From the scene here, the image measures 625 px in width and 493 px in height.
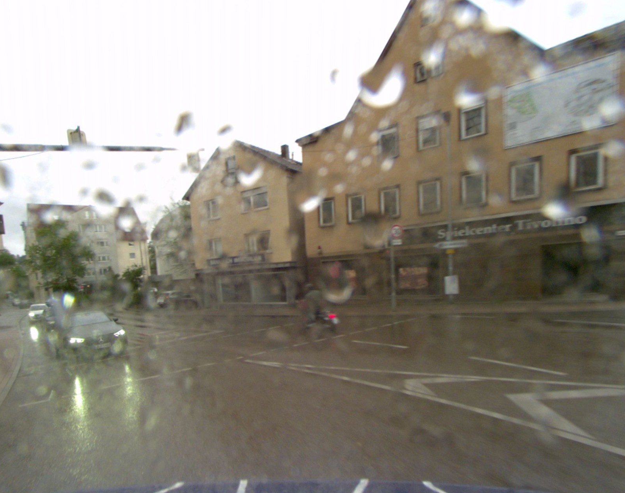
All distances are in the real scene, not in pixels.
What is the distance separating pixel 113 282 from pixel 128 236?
12.4m

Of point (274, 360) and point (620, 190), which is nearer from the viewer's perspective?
point (274, 360)

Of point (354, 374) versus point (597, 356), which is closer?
point (354, 374)

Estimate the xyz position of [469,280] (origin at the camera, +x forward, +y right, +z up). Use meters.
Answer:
(17.54, 6.70, -1.64)

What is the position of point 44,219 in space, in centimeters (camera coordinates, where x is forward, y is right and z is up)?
(5056, -4221, 469)

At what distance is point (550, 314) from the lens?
487 inches

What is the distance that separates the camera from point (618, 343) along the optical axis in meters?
8.29

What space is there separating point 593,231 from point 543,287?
2.97 metres

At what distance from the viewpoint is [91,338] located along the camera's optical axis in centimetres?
968

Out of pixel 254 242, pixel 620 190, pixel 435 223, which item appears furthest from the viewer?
pixel 254 242

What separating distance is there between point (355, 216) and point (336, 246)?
4.07 m

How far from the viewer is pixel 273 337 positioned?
11.9 m

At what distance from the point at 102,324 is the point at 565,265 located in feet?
63.6

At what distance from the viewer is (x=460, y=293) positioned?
17.7 m

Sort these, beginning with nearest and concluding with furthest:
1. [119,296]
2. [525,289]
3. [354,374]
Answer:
[354,374] → [525,289] → [119,296]

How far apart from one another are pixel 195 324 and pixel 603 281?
18554 mm

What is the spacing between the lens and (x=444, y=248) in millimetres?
17602

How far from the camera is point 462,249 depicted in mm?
17259

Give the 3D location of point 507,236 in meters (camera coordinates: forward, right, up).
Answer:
(16.92, 7.80, 0.26)

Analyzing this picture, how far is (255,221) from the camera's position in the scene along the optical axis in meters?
23.4

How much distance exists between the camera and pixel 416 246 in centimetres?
1844

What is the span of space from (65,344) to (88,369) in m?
1.66

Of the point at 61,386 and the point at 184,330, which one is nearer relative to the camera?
the point at 61,386
